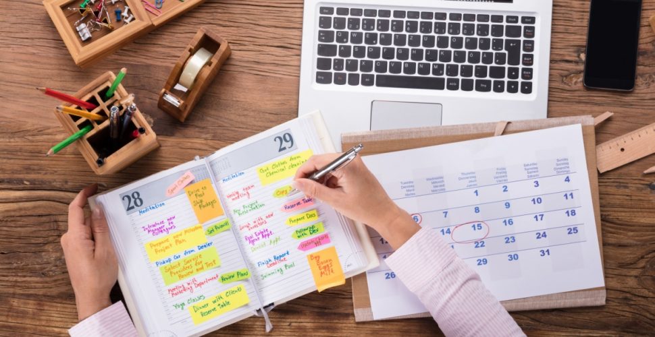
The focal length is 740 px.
<question>How far apart, point to point, are the silver pen seen at (333,166) and the wooden pencil holder seen at (100,129)?
A. 121.1 centimetres
B. 253.8 centimetres
C. 57.8 centimetres
D. 27.6 centimetres</question>
<answer>D</answer>
<question>Looking at this photo, what's the depth of the laptop key seen at (410,82)?
A. 183.8 centimetres
B. 95.2 centimetres</question>
<answer>B</answer>
<question>The spot at (508,84) — depth?
A. 52.2 centimetres
B. 95.0 centimetres</question>
<answer>B</answer>
<question>Is the separation between the planner page seen at (497,213) and the camera under 40 centimetres?
A. Yes
B. No</question>
<answer>B</answer>
<question>Checking: how far is the silver pen seen at (333,166) from my camera right now?
A. 84.7 centimetres
B. 12.9 centimetres
C. 45.2 centimetres
D. 24.1 centimetres</question>
<answer>A</answer>
